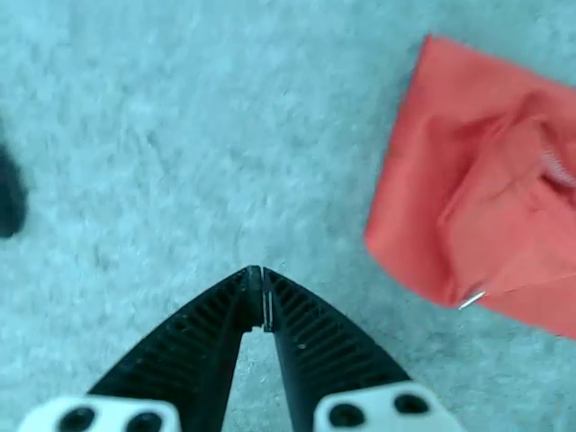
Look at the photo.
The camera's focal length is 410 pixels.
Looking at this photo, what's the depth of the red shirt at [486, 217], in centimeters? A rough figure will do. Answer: I'd say 23 cm.
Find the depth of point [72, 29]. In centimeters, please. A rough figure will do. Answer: About 22 cm from the camera.
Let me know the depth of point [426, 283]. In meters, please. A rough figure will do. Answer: Maybe 0.24 m.
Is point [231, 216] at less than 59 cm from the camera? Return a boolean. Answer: true
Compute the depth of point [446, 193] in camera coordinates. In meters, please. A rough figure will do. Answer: I'd say 0.23 m.
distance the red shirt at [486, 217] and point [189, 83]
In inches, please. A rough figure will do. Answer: About 7 in.
